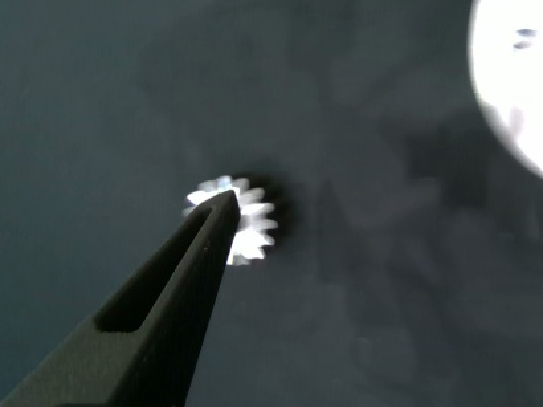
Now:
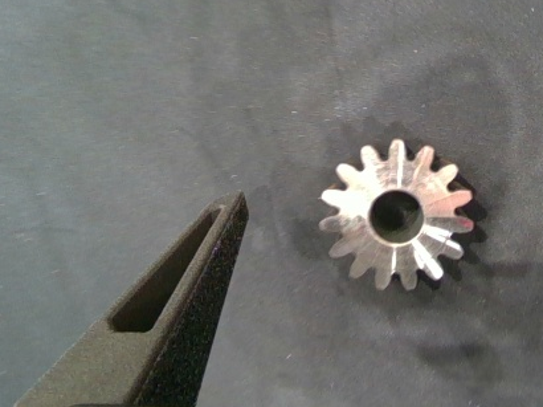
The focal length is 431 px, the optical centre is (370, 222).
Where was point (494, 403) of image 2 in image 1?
[375, 343]
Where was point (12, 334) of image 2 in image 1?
[66, 290]
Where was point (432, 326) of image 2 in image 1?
[327, 287]
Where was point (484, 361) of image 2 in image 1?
[364, 312]
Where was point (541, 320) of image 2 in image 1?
[401, 283]
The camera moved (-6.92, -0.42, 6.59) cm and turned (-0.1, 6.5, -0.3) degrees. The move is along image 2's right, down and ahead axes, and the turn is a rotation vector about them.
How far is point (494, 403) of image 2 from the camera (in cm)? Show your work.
Match in image 1: (375, 343)
Lens distortion: small
Without the rotation = (375, 343) rotated by (0.1, -6.5, 0.3) degrees = (325, 343)
Shift in x = 325 - 494 = -169 px
Pixels from centre = 325 - 370 = -45 px
Depth = (focal length × move right - pixels from centre × move ahead) / shift = (431 × (-6.92) - (-45) × 6.59) / (-169) = (-2982.52 - (-296.55)) / (-169) = -2685.97 / (-169) = 15.9 cm
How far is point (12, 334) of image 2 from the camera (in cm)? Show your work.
Match in image 1: (66, 290)
Lens distortion: small
Without the rotation = (66, 290) rotated by (0.1, -6.5, 0.3) degrees = (-14, 294)
Shift in y = 294 - 334 = -40 px
Pixels from centre = 294 - 222 = 72 px
Depth = (focal length × move down - pixels from centre × move ahead) / shift = (431 × (-0.42) - 72 × 6.59) / (-40) = (-181.02 - 474.48) / (-40) = -655.5 / (-40) = 16.4 cm
